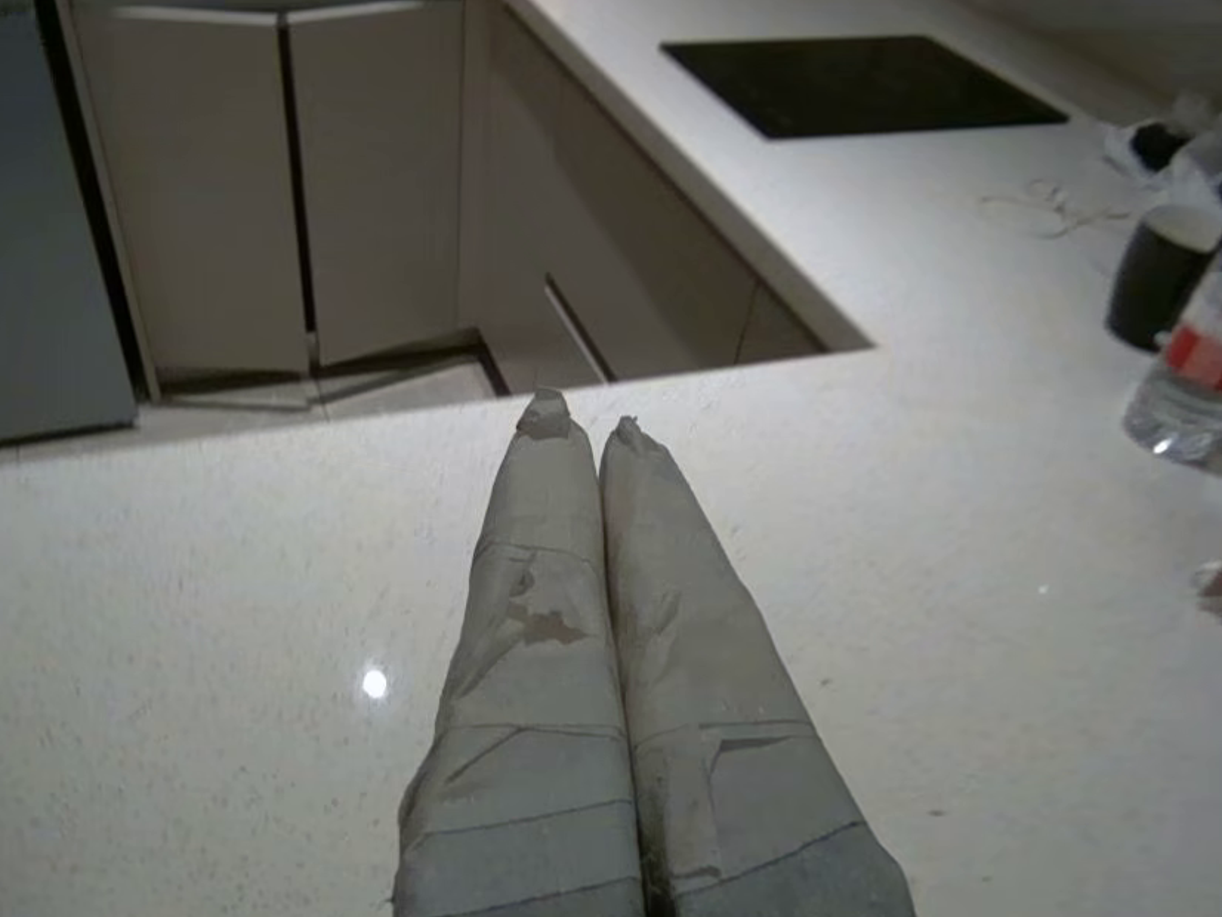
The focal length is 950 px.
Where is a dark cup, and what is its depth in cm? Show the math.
Location: (1176, 234)
Opposite edges: (1124, 341), (1191, 207)
Size in the image = √((1191 − 1124)² + (341 − 207)²) = 150 px
Actual size ≈ 12.5 cm
Depth = focal length × actual size / size in the image = 950 × 12.5 / 150 = 79.2 cm
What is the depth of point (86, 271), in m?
1.571
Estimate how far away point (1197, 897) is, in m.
0.439
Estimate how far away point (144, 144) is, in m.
1.509
